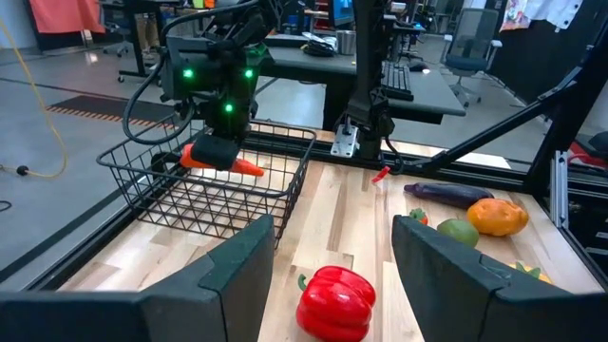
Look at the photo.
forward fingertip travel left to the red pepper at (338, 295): 16.5 centimeters
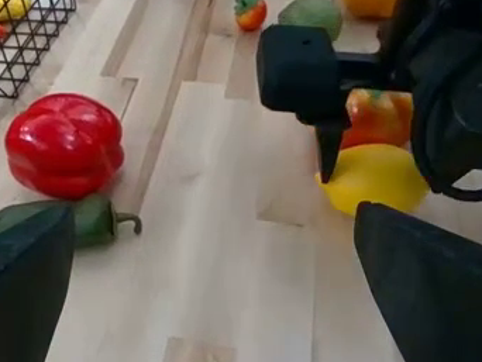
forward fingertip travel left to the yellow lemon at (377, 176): 17.4 centimeters
